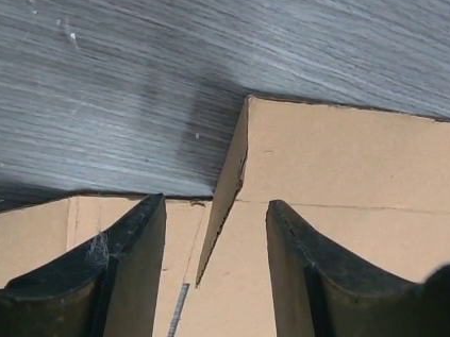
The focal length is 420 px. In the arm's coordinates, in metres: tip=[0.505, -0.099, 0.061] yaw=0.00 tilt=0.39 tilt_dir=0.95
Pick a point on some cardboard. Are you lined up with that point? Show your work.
Cardboard: pixel (419, 195)
Spot straight below the gripper: (188, 137)
Gap right in the image: about 0.134 m
Gap up in the image: about -0.054 m
Image right, in the arm's axes = (cos(yaw), sin(yaw)) = (cos(0.00), sin(0.00)) = (1.000, 0.000)
Image up, in the arm's axes = (-sin(yaw), cos(yaw)) = (0.000, 1.000)
Move = gap right * image right + gap up * image up = 0.134 * (1.000, 0.000) + (-0.054) * (0.000, 1.000) = (0.134, -0.054) m
Goal = tip + move = (0.505, -0.099) + (0.134, -0.054) = (0.639, -0.153) m
Length of the move = sqrt(0.134^2 + (-0.054)^2) = 0.144 m
Lined up (within 0.02 m)? 0.144 >= 0.02, so no
